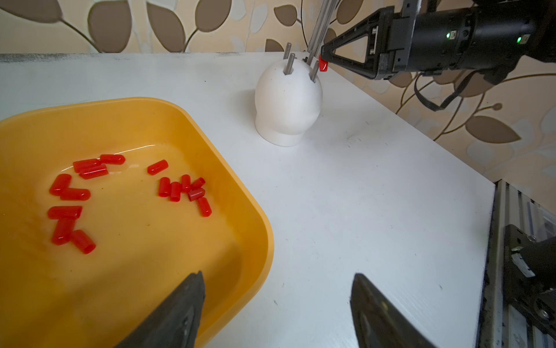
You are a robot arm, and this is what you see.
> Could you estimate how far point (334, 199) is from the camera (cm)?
31.0
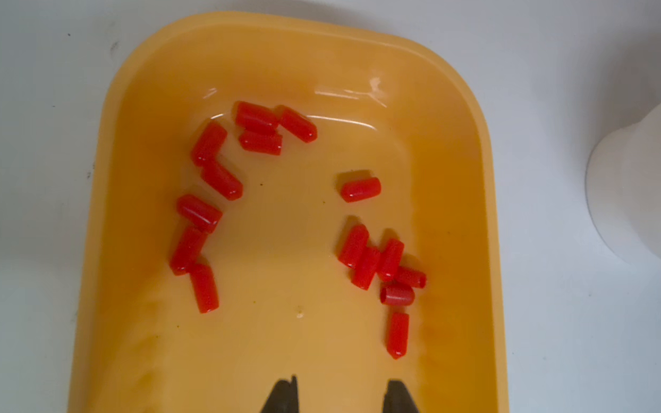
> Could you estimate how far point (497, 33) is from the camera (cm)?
25.5
